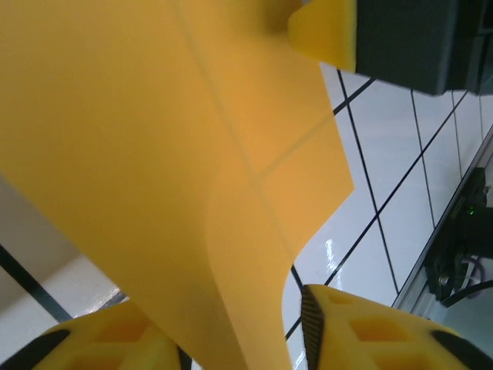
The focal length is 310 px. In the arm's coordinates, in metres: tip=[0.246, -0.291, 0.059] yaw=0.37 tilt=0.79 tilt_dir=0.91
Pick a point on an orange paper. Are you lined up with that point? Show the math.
Orange paper: at (154, 154)
Where the gripper would land if lowered vertically: (171, 257)
Offset right in the image ≈ -0.007 m
Offset up in the image ≈ 0.045 m
Image right, in the arm's axes = (cos(yaw), sin(yaw)) = (cos(0.37), sin(0.37)) = (0.932, 0.362)
Image up, in the arm's axes = (-sin(yaw), cos(yaw)) = (-0.362, 0.932)
Move = offset right × image right + offset up × image up = -0.007 × (0.932, 0.362) + 0.045 × (-0.362, 0.932) = (-0.023, 0.039) m
New position = tip + move = (0.246, -0.291) + (-0.023, 0.039) = (0.223, -0.252) m
Distance to move = √((-0.023)² + 0.039²) = 0.045 m
Lined up (within 0.02 m)? 0.045 ≥ 0.02, so no
